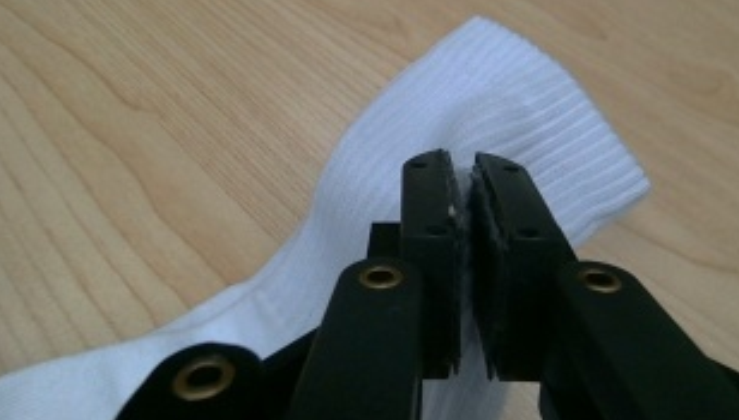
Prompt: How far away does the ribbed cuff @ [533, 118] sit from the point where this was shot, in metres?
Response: 0.126

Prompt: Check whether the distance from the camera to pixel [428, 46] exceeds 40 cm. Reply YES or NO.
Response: NO.

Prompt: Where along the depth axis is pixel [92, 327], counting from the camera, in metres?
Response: 0.154

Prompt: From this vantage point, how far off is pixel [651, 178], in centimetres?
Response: 17.4

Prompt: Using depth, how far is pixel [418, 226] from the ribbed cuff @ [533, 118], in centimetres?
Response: 6.1

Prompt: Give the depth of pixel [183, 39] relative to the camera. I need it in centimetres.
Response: 20.1

